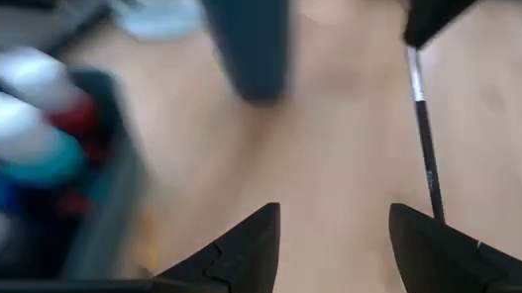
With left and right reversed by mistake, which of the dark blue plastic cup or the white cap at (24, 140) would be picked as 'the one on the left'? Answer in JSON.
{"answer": "the dark blue plastic cup"}
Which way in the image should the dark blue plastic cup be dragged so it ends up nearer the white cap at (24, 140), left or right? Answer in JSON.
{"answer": "left"}
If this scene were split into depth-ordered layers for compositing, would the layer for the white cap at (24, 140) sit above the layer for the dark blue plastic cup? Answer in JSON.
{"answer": "yes"}
